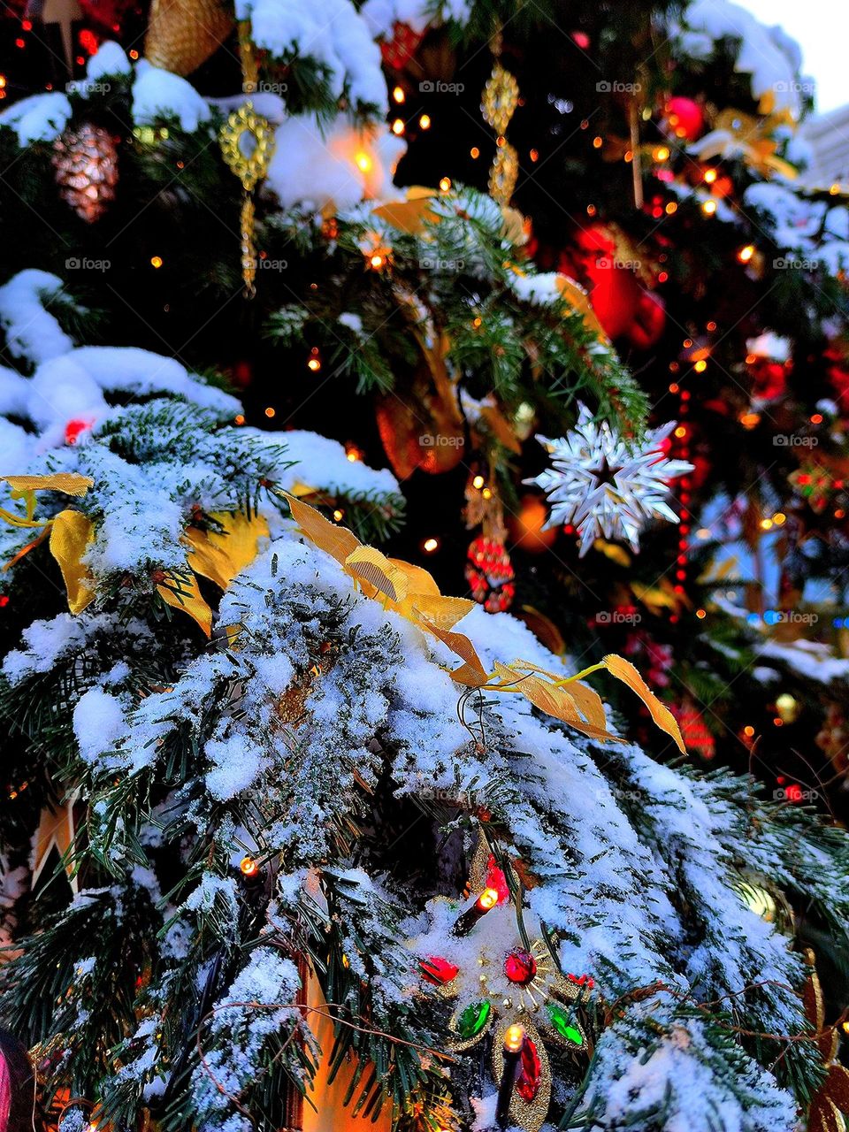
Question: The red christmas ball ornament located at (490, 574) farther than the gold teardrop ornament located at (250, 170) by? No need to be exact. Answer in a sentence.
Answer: Depth difference is 12 cm.

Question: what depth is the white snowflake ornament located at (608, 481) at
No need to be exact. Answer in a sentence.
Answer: The white snowflake ornament located at (608, 481) sits about 59 cm away.

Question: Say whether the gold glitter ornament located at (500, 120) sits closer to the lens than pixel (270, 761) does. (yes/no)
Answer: no

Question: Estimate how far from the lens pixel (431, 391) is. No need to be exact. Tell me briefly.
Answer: About 83 cm.

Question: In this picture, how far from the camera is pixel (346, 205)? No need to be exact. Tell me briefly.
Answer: Around 76 cm.

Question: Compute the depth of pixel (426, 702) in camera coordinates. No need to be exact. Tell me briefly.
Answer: Depth: 43 cm.

